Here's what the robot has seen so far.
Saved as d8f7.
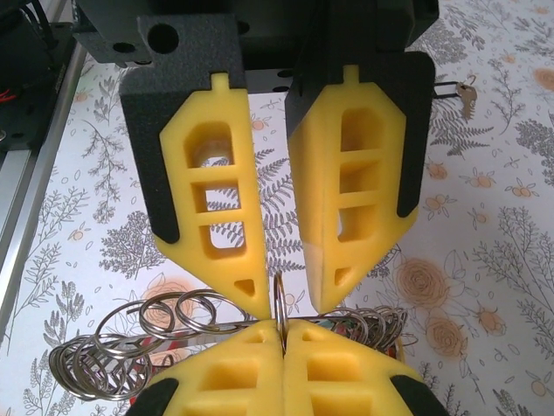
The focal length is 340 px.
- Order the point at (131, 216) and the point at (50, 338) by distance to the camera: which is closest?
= point at (50, 338)
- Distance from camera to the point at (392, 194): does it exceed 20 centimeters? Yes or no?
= no
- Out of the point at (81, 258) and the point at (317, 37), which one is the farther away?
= point at (81, 258)
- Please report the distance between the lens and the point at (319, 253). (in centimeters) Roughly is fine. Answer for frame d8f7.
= 9
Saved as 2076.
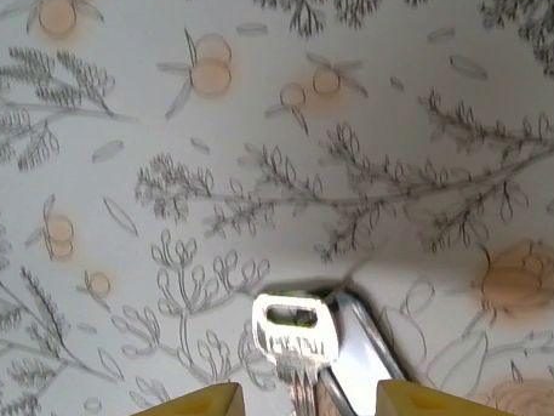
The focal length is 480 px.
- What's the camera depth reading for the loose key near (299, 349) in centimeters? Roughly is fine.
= 13
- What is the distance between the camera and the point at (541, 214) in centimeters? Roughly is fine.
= 11
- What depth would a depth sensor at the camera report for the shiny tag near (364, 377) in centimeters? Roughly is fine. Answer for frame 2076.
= 12
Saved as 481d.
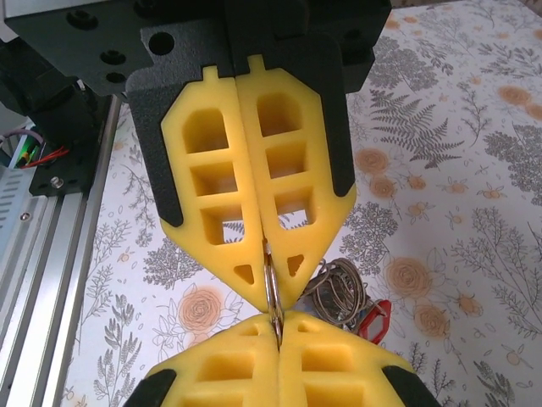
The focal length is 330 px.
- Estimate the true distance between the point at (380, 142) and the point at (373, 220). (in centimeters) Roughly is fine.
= 12
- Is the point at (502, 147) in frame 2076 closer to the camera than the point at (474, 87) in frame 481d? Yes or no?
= yes
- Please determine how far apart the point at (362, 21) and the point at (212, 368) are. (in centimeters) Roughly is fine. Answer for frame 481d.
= 11
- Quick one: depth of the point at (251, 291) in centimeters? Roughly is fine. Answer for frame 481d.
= 9
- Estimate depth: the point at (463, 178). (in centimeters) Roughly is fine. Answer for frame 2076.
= 11
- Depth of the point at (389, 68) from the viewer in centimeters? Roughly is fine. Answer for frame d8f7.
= 8
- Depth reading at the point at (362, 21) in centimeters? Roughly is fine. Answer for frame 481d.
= 10
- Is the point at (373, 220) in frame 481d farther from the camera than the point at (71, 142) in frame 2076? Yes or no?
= yes
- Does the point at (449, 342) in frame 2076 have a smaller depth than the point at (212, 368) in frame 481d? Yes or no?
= no
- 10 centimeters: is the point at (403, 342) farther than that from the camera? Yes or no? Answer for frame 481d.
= yes
